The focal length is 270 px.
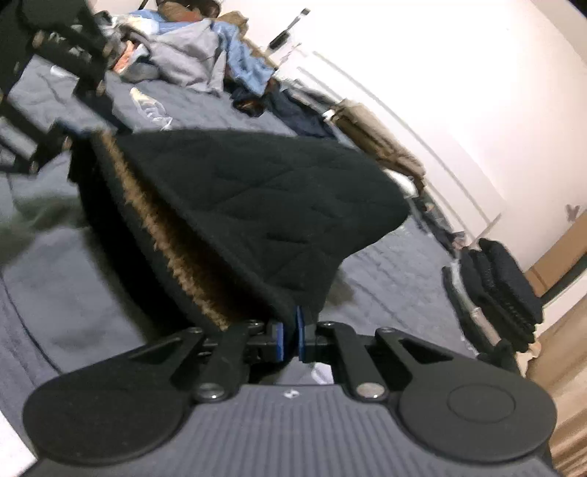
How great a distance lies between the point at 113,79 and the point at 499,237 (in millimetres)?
2109

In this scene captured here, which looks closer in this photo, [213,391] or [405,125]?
[213,391]

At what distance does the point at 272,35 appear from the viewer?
163.4 centimetres

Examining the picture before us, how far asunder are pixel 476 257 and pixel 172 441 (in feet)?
2.875

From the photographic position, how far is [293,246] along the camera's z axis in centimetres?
18.5

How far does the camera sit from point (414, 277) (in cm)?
55.1

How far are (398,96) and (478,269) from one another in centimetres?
132.8

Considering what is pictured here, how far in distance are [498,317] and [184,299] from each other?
0.698 meters

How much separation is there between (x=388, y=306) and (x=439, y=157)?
1.497 metres

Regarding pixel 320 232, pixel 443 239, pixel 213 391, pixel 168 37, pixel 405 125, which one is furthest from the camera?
pixel 405 125

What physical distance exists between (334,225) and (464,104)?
1.792m

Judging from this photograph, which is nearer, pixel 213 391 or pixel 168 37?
pixel 213 391

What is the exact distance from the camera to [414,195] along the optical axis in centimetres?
138.2

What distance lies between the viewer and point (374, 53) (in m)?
1.420

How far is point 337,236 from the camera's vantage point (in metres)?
0.213

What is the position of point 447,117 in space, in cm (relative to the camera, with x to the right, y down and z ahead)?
(100.4, -81.4, 139.0)

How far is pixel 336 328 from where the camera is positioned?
0.094 metres

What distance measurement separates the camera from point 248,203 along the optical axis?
0.181 meters

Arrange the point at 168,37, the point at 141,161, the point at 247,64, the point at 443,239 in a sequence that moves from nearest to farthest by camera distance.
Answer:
the point at 141,161
the point at 168,37
the point at 247,64
the point at 443,239

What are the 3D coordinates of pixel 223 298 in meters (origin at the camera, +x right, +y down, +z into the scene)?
(-0.036, 0.029, 0.144)

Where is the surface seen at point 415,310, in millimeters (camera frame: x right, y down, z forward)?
(225, 116, 444)

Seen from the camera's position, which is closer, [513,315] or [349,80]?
[513,315]

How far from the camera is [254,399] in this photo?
0.053 m
